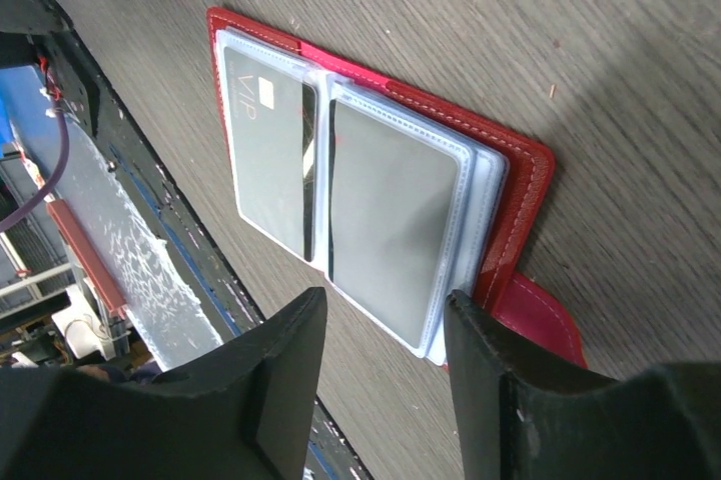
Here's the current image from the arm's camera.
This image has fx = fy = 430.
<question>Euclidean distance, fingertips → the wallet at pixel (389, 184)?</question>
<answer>Around 39 millimeters to the wallet at pixel (389, 184).</answer>
